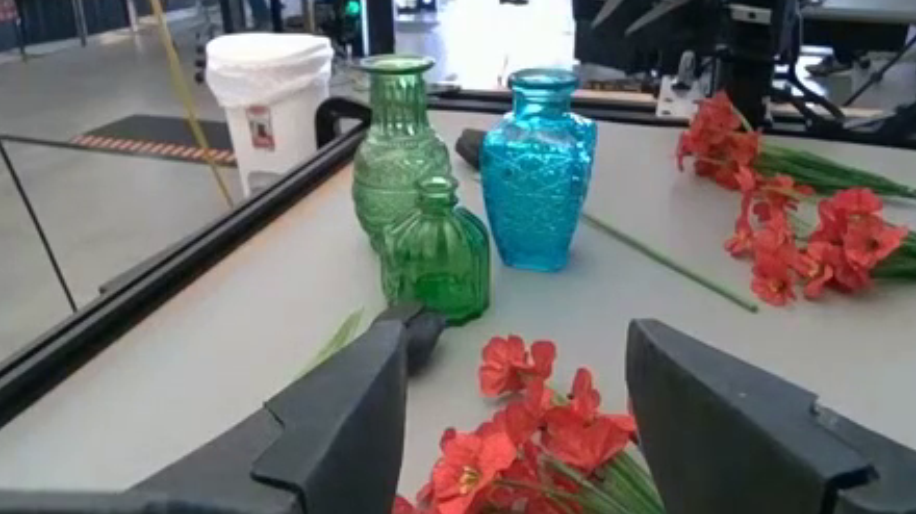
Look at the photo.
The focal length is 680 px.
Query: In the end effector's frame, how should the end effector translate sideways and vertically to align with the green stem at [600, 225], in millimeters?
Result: 100 to the right and 107 down
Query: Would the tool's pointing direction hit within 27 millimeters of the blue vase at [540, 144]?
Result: No
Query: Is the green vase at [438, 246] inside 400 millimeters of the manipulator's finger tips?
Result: Yes
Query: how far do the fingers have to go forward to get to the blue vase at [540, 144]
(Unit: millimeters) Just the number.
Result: 320
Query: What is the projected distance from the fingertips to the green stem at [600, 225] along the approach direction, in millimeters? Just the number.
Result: 398
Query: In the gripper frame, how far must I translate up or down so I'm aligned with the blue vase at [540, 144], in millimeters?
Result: 29 down
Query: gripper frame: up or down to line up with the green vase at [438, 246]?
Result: down
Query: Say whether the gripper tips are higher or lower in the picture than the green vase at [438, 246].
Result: Lower
